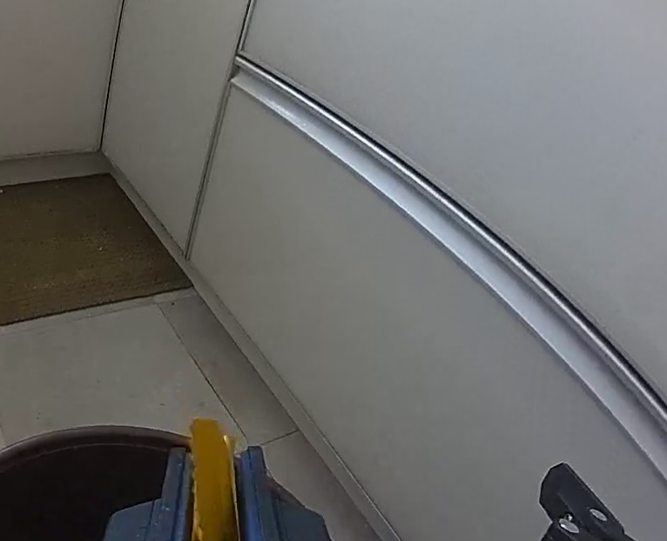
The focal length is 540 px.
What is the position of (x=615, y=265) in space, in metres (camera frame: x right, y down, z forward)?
(0.204, -0.009, 0.348)

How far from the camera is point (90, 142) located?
0.97 meters

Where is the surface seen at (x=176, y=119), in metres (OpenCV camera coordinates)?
(-0.225, -0.230, 0.755)

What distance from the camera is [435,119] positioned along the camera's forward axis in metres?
0.45

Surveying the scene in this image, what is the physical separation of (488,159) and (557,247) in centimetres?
8.8

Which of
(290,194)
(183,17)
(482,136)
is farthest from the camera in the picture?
(183,17)

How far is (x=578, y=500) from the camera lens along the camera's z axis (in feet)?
0.53

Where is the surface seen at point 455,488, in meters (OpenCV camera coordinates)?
(0.123, 0.200, 0.470)

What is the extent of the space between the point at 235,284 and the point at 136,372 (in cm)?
18.7

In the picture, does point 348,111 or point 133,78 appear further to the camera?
point 133,78

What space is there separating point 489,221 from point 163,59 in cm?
58.3

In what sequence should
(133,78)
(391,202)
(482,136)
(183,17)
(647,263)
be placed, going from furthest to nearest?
(133,78) → (183,17) → (391,202) → (482,136) → (647,263)

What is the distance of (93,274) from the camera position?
32.20 inches

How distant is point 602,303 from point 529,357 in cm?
7.7

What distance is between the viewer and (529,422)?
0.41 m

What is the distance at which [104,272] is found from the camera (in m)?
0.83

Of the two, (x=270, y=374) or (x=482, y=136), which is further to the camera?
(x=270, y=374)

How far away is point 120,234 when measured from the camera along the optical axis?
3.041ft

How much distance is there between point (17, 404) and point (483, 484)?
55.2cm

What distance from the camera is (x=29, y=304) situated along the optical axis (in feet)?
2.33

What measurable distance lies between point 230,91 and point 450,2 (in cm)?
33.3

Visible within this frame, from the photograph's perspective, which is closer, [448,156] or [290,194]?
[448,156]

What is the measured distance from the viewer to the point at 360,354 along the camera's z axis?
1.802 ft
